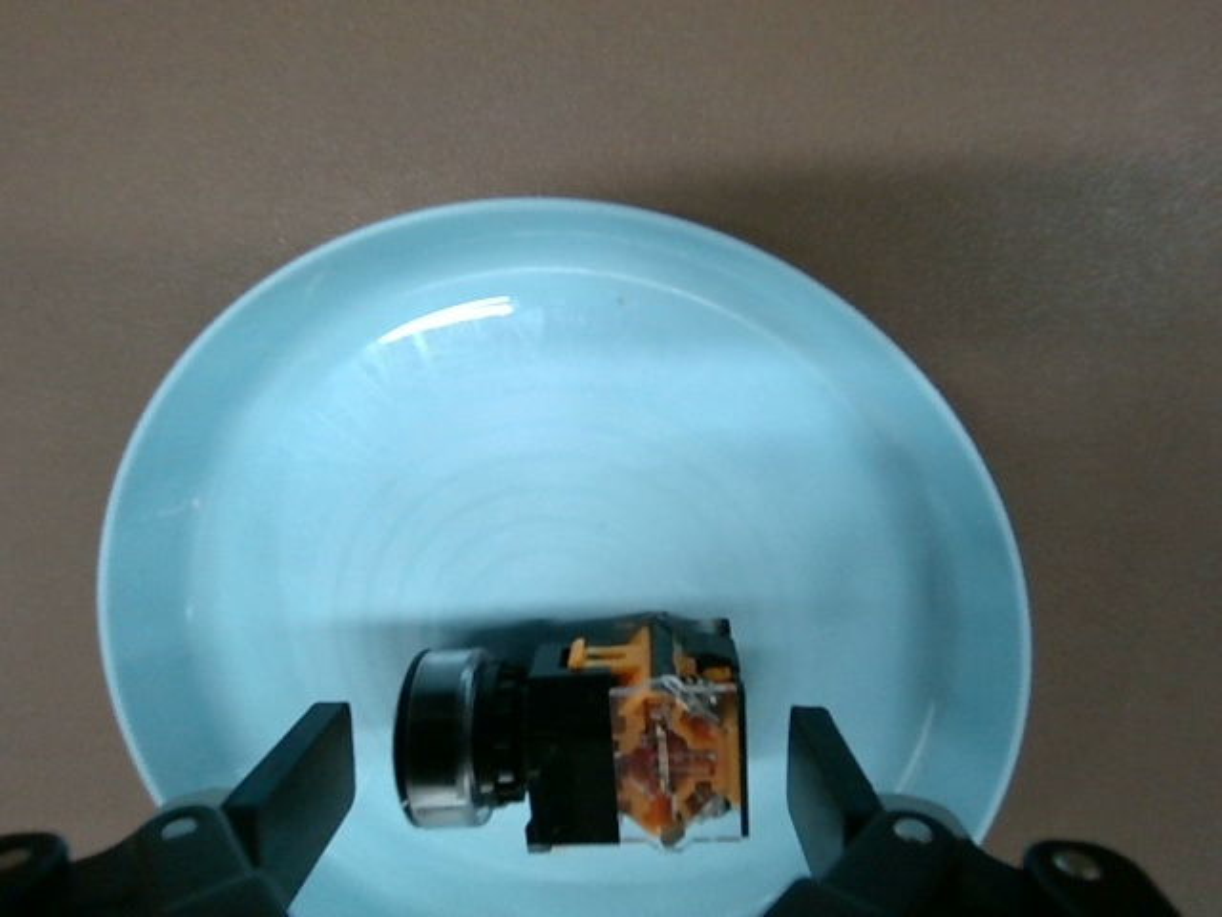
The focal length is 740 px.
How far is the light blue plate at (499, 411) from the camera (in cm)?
14.2
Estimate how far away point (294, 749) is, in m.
0.130
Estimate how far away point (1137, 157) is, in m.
0.131
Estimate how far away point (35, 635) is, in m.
0.176
